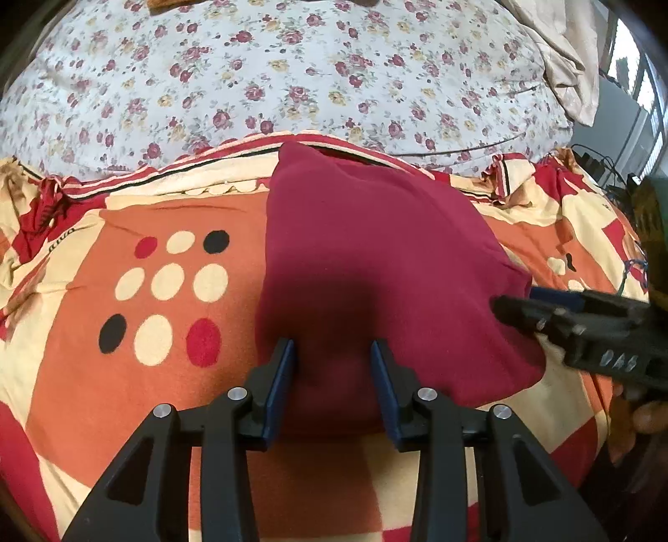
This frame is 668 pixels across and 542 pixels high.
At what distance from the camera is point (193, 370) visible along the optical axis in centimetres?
12.7

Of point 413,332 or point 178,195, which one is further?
point 178,195

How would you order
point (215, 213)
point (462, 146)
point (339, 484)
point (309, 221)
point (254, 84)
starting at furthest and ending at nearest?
point (462, 146), point (254, 84), point (215, 213), point (309, 221), point (339, 484)

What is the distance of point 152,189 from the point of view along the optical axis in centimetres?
26.4

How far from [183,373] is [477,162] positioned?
530 mm

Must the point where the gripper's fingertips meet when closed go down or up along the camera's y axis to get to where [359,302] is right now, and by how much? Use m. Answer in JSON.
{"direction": "up", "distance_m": 0.023}

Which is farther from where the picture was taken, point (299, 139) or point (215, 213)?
point (299, 139)

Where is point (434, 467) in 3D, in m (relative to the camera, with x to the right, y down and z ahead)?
(0.024, 0.046, 0.047)

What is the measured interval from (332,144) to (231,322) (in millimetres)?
273

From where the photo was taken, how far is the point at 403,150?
358mm

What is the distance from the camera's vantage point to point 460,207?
208 millimetres

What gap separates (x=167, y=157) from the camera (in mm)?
277

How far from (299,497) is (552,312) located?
0.17 meters

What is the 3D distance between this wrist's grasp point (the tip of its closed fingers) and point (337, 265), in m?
0.04

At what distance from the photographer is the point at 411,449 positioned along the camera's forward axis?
0.206 ft

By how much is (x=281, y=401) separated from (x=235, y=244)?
0.16 metres

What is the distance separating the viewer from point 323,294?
0.421ft

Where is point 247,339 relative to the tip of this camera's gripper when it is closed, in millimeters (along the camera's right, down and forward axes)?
(-53, 2, 19)

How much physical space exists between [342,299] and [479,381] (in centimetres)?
9.4

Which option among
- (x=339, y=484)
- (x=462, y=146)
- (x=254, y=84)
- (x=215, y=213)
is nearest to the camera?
(x=339, y=484)

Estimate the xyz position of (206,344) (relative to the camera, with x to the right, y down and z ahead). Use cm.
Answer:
(-7.8, 4.0, 14.1)

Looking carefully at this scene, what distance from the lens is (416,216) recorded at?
0.564 ft

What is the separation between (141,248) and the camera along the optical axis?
7.54 inches

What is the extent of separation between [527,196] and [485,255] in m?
0.34

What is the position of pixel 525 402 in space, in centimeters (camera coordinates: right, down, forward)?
(14.5, 9.3, 13.9)

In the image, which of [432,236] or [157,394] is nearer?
[157,394]

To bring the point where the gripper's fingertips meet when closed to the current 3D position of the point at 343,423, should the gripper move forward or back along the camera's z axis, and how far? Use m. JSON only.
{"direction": "back", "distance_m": 0.020}
